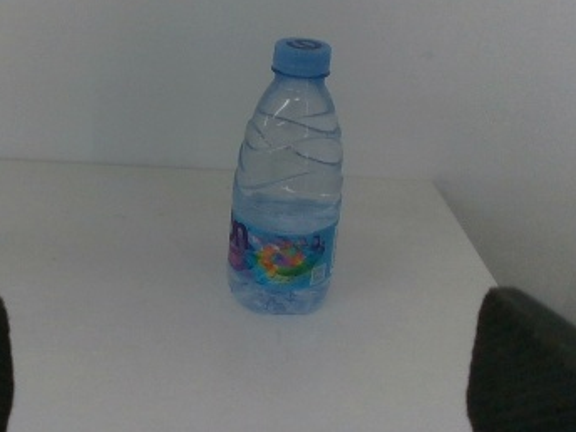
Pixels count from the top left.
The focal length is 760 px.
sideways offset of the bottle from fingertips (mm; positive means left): -43
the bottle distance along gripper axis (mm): 301
